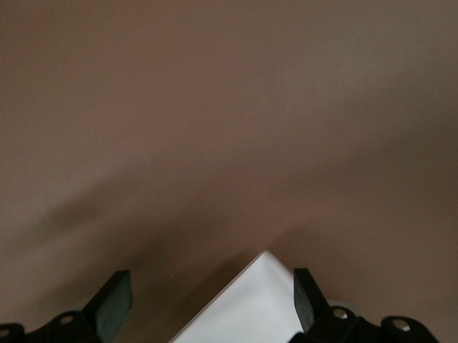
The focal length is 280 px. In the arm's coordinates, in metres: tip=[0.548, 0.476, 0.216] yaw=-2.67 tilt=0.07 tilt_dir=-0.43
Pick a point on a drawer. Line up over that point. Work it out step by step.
Drawer: at (251, 304)
Where the gripper would land: (228, 206)
Offset right in the picture ≈ 0.028 m
Offset up in the picture ≈ -0.096 m
Picture right, in the arm's axes = (cos(yaw), sin(yaw)) = (cos(-2.67), sin(-2.67)) = (-0.891, -0.454)
Picture up, in the arm's axes = (-sin(yaw), cos(yaw)) = (0.454, -0.891)
Move = offset right × picture right + offset up × picture up = 0.028 × (-0.891, -0.454) + (-0.096) × (0.454, -0.891) = (-0.069, 0.073) m
Goal = tip + move = (0.548, 0.476) + (-0.069, 0.073) = (0.479, 0.549) m
Length of the move = √((-0.069)² + 0.073²) = 0.100 m
Lined up before moving (within 0.02 m)? 0.100 ≥ 0.02, so no
